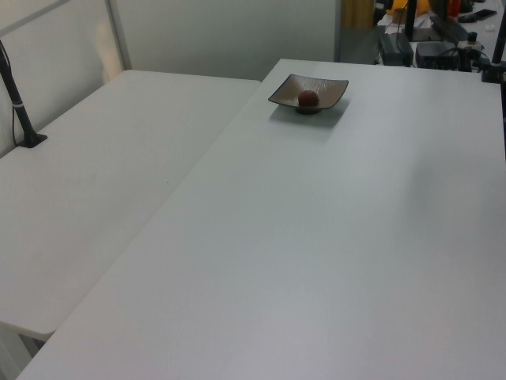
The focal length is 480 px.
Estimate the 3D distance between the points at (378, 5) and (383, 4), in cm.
1.1
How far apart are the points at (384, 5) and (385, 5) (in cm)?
0.2
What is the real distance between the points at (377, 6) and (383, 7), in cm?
1.2
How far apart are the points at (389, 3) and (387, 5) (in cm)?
0.5
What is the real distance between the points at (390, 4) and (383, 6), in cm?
10.2
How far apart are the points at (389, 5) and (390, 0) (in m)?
0.013
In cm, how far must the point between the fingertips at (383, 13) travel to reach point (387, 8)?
4.4
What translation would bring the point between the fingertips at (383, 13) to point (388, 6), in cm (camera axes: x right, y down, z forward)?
2.1, -2.7, 2.8
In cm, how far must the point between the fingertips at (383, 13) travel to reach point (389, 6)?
4.4
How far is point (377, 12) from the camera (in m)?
1.071
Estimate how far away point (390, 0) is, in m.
1.140
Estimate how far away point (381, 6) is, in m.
1.061
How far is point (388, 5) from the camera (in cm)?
114.8
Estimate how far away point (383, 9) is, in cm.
106.6
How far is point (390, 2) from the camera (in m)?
1.142
